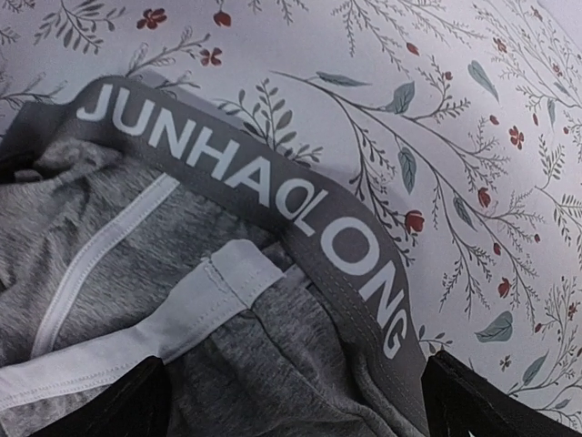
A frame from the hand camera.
Would pixel <493, 259> be farther from the viewpoint than pixel <198, 350>?
yes
What is the depth value of pixel <448, 237>?
Its depth is about 0.147 m.
Please report the distance between the lens and pixel <159, 299>.
Its depth is about 0.109 m.
Please give distance of pixel <532, 106> from pixel <159, 299>.
Close to 0.269 m.
Length of the straight line joining pixel <448, 237> and pixel <198, 350>?
About 0.129 m apart.
distance camera pixel <532, 106>
0.176 m, roughly.
